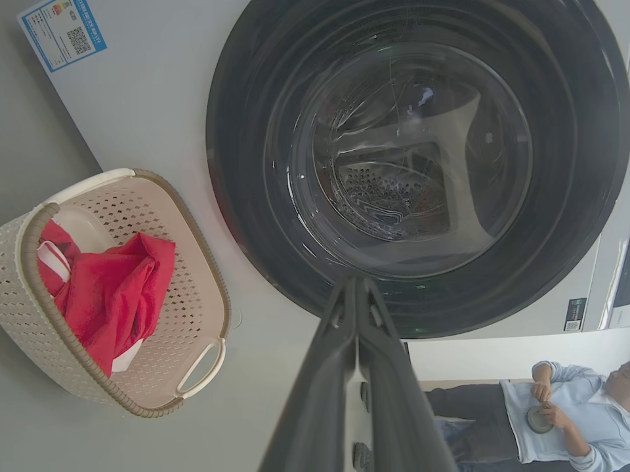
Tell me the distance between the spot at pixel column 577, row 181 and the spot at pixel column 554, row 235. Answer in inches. 2.3 in.
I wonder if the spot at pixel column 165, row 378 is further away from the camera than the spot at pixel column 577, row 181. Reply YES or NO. YES.
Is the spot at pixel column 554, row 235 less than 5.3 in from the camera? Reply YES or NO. NO.
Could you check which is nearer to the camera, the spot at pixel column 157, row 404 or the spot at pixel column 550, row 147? The spot at pixel column 550, row 147.
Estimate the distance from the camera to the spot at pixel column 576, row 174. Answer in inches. 11.1 in.
